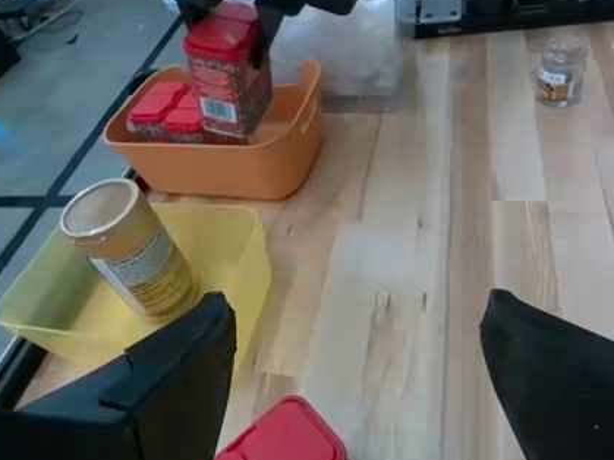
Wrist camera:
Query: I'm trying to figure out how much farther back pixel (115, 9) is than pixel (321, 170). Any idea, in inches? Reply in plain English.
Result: 125.5 inches, approximately.
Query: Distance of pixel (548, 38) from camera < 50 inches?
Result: yep
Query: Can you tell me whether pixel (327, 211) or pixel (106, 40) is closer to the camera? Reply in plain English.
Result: Pixel (327, 211) is closer to the camera.
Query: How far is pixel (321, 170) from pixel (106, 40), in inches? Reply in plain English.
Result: Looks like 133.0 inches.
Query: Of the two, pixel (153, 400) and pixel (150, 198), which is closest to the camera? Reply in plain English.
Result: pixel (153, 400)
